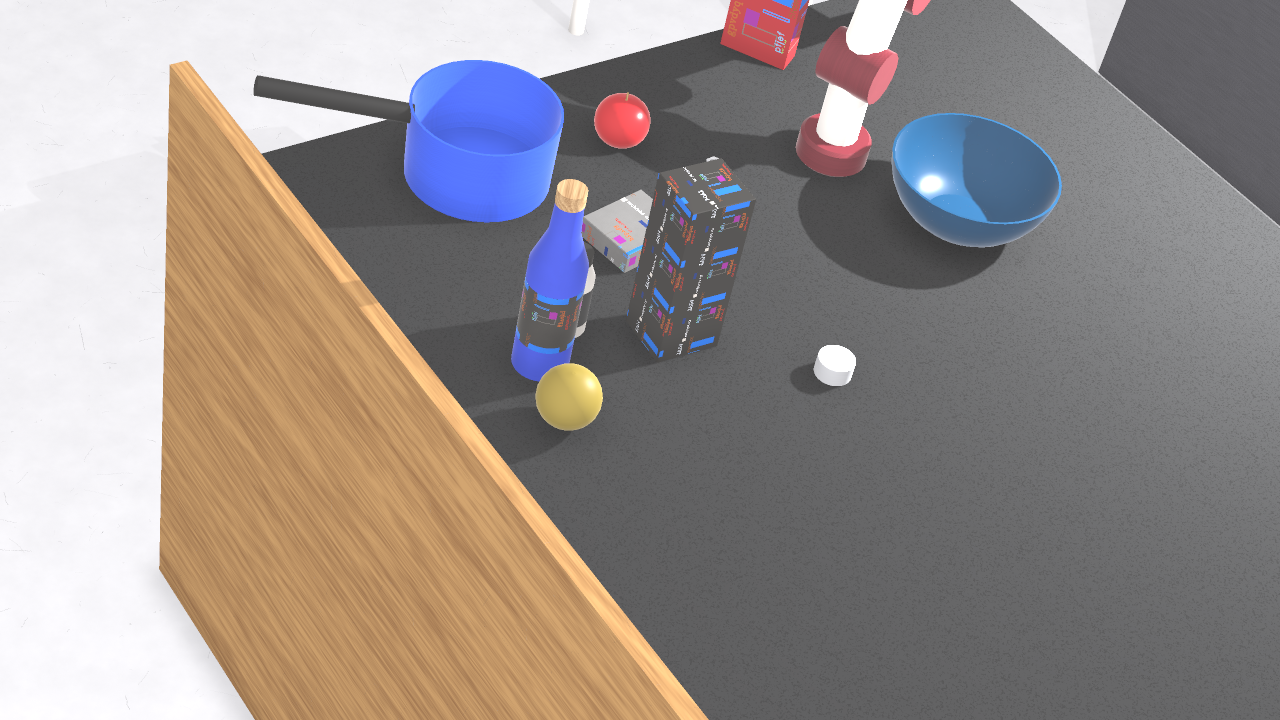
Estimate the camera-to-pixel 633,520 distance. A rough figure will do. Pixel 633,520 sits about 7 ft away.
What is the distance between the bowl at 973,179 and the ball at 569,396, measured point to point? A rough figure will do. ~2 ft
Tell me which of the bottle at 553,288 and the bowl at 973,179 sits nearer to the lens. Looks like the bottle.
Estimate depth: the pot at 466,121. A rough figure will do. 8 ft.
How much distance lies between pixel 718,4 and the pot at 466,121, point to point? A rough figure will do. Best guess: 5 ft.
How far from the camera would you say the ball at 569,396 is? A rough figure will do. It's roughly 7 ft from the lens.
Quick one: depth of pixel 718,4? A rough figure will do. Estimated at 13 ft.
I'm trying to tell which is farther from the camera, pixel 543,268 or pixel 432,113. Farther: pixel 432,113
